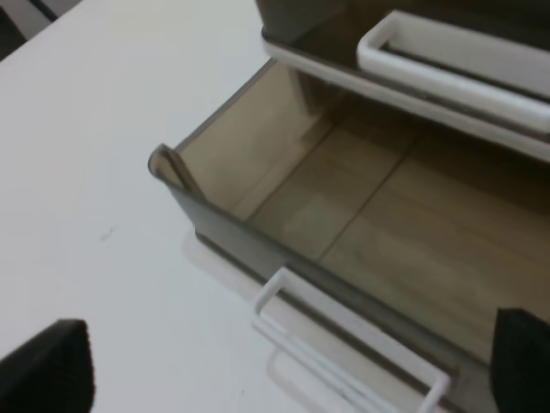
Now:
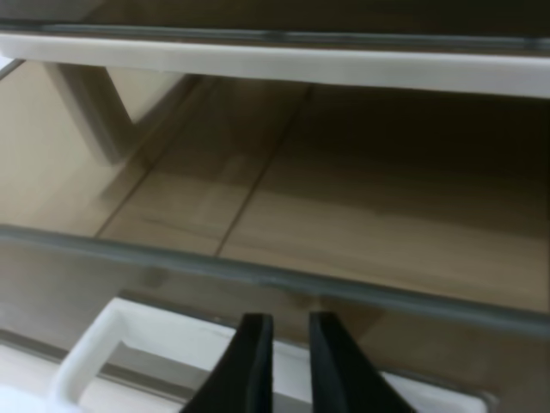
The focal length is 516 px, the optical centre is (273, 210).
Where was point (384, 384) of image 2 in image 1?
on the gripper
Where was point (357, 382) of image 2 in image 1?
on the gripper
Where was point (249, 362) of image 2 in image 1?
on the gripper
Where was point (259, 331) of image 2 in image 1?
on the gripper
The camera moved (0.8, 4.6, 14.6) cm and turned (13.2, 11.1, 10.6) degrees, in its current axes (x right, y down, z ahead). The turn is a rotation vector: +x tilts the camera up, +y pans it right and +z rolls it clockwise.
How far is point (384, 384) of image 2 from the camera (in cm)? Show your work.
Same point in image 1: it moves with the camera, so can't triangulate
Depth by eye ≈ 8.6 cm
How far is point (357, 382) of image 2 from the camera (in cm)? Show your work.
Same point in image 1: it moves with the camera, so can't triangulate
Depth by eye ≈ 8.6 cm
